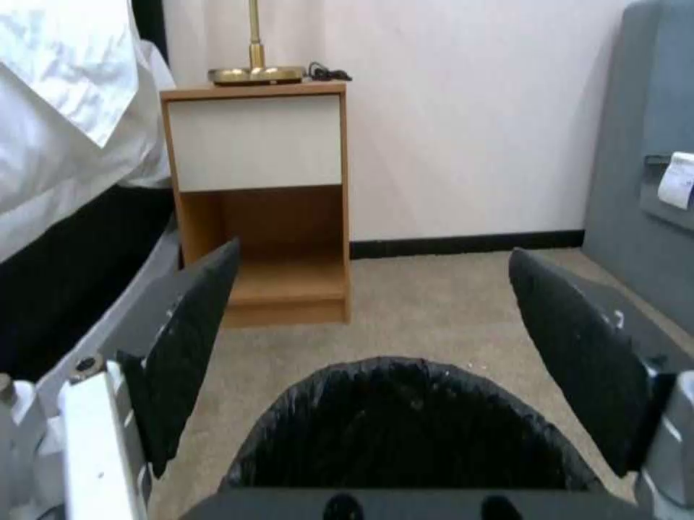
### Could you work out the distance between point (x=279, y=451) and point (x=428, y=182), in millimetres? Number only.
977

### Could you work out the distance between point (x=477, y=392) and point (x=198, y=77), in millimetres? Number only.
1035

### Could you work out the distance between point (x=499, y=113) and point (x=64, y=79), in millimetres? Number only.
1087

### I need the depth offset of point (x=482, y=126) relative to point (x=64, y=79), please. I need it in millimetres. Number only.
673

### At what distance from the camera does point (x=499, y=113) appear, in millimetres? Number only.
1116

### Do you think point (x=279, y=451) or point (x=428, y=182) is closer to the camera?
point (x=279, y=451)

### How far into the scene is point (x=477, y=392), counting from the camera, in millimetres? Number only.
314

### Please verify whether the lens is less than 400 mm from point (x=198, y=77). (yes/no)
no

